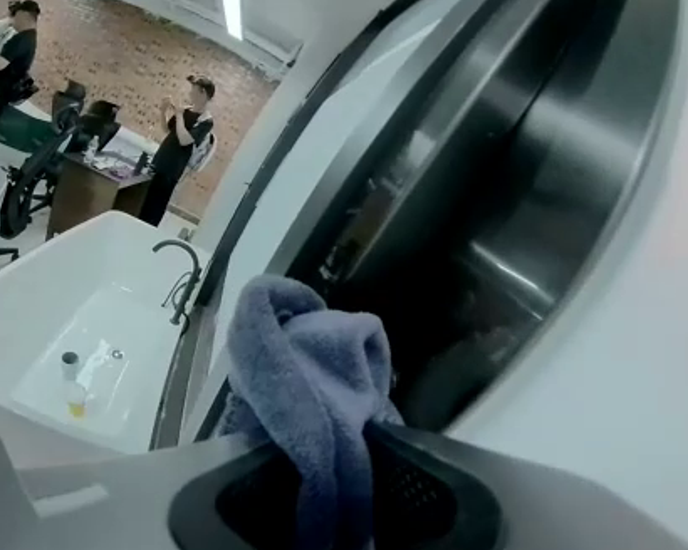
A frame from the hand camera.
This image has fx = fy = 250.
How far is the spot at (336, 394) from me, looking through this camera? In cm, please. 9.3 centimetres from the camera.
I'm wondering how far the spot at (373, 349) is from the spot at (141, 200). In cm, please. 260.7 centimetres
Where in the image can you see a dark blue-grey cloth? (304, 399)
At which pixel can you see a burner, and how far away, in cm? I can't tell, because I don't see any burner.
